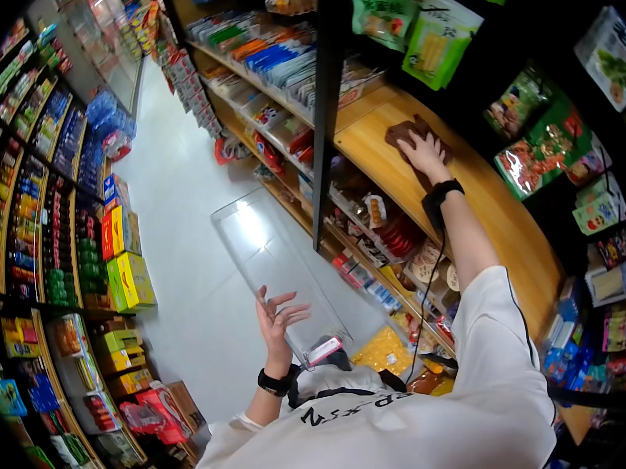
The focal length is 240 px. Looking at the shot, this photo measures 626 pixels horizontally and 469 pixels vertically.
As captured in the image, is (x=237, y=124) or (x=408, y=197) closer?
(x=408, y=197)

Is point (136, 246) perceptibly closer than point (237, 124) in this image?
No

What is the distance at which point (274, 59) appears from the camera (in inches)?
19.16

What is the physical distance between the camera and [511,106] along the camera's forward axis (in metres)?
0.252

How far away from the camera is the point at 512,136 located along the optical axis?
0.934 feet

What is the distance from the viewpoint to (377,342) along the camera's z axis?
1169 mm

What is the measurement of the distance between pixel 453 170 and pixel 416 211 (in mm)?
153

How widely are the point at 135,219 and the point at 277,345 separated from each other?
1586 mm

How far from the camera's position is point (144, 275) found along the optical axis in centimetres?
119.8

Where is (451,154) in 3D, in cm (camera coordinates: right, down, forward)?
(32.7, -18.9, 47.8)

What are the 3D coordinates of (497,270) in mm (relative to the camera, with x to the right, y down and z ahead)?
(236, 48, 241)

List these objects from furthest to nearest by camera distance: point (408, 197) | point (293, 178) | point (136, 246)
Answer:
1. point (136, 246)
2. point (293, 178)
3. point (408, 197)

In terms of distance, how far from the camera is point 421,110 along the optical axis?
515mm

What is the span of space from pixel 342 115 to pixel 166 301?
129.6 centimetres

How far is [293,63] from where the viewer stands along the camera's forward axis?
477mm

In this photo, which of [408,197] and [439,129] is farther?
[439,129]

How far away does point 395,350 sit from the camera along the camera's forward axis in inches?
45.82

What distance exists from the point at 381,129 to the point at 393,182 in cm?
14.0

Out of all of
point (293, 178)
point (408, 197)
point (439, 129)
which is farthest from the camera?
point (293, 178)

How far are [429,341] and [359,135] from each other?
0.978 m

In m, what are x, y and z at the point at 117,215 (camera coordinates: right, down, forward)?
(-1.268, -0.118, 1.174)

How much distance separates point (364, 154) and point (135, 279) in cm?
136.8

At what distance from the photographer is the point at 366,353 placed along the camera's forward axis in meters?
1.150
